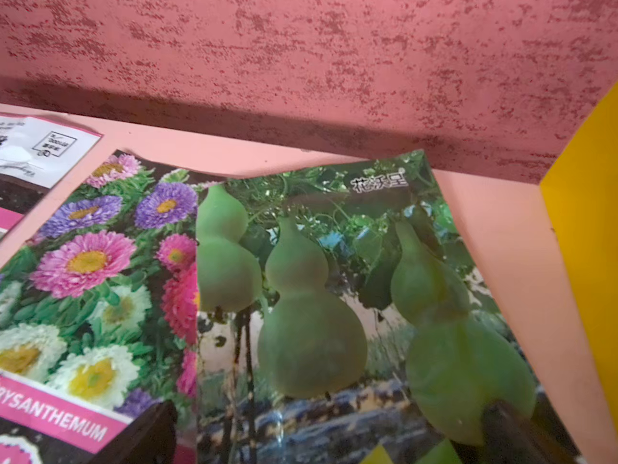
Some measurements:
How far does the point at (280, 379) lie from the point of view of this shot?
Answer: 11.0 cm
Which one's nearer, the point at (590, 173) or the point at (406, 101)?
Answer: The point at (590, 173)
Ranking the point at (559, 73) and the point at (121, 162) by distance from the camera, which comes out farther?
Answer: The point at (559, 73)
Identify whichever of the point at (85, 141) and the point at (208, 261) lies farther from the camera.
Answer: The point at (85, 141)
